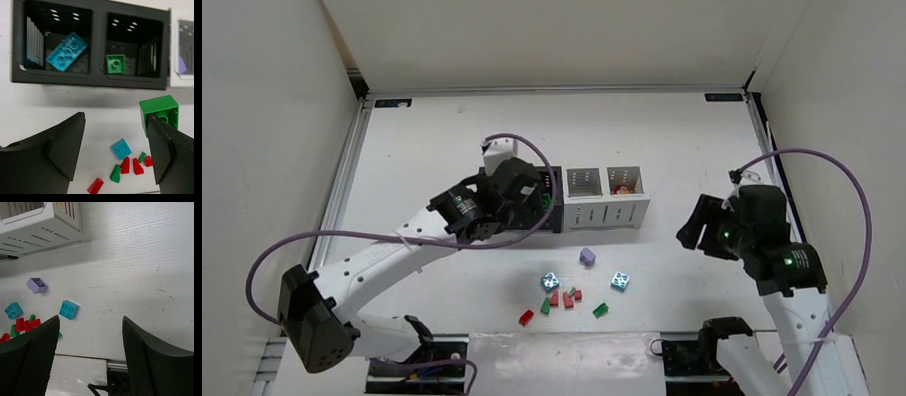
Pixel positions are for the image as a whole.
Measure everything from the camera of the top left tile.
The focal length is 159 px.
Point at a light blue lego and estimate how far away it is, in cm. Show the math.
Pixel: (66, 51)
Opposite edges: (53, 66), (80, 37)
Span in pixels = √((80 − 53)² + (66 − 37)²) = 40 px
Physical span ≈ 6.5 cm
Depth = focal length × physical span / span in pixels = 159 × 6.5 / 40 = 25.8 cm
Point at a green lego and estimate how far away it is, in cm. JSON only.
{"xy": [160, 109], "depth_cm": 13.9}
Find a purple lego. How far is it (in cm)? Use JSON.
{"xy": [181, 64], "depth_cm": 29.8}
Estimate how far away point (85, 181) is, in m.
0.330
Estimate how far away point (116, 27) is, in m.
0.236
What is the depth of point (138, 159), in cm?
35.1
